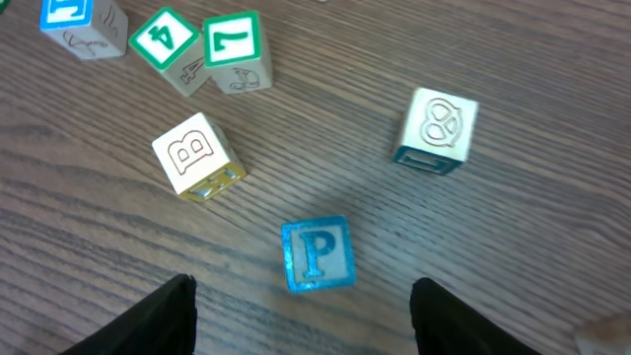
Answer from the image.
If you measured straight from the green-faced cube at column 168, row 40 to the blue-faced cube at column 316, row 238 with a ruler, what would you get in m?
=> 0.127
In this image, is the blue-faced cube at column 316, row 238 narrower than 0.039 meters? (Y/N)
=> Y.
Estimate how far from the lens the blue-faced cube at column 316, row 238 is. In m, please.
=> 0.137
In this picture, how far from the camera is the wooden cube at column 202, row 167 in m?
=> 0.148
